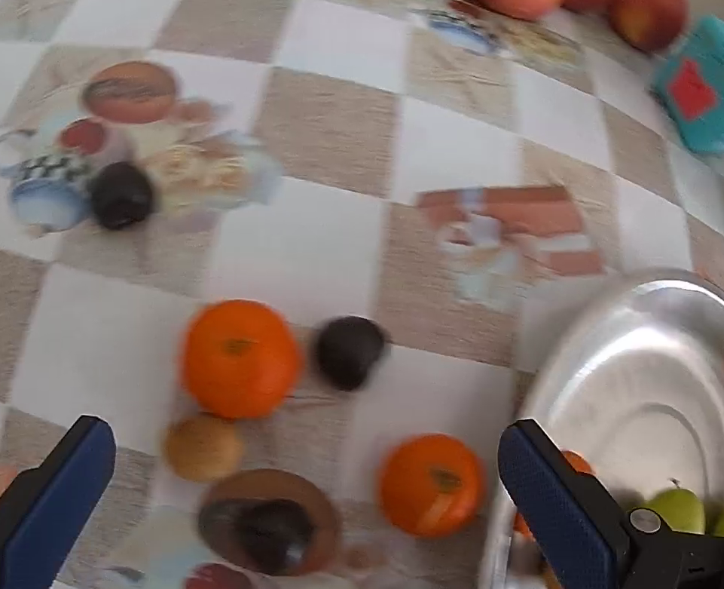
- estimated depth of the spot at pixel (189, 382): 13.6 centimeters
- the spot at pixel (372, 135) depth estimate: 20.4 centimeters
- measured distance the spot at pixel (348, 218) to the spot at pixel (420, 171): 4.2 centimeters
